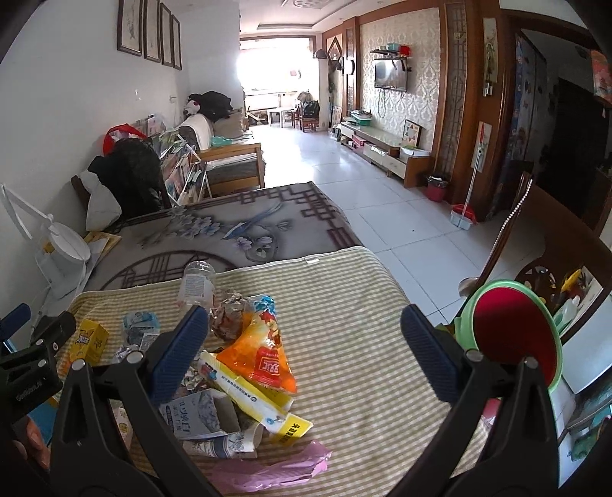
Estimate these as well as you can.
### Find the distance between the spot at (325, 109) and the camera.
1) 7.64 m
2) 4.41 m
2

### How far off is the spot at (173, 191) from the spot at (325, 109)?
1) 2.90 m
2) 6.20 m
3) 9.06 m
4) 4.24 m
4

### How far back from the lens is the spot at (165, 141)?
1) 1.33 m
2) 1.94 m
1

### What depth would a depth sensor at the camera report for the spot at (323, 90)?
1) 4.18 m
2) 2.24 m
1

### Depth difference? the spot at (435, 108) vs. the spot at (153, 184).
1) 1.99 m
2) 1.18 m
2

### Could you check if the spot at (336, 168) is closer to the camera than 4 m?
1) No
2) Yes
2

### depth of the spot at (173, 191)
1) 0.73 m
2) 1.18 m
2

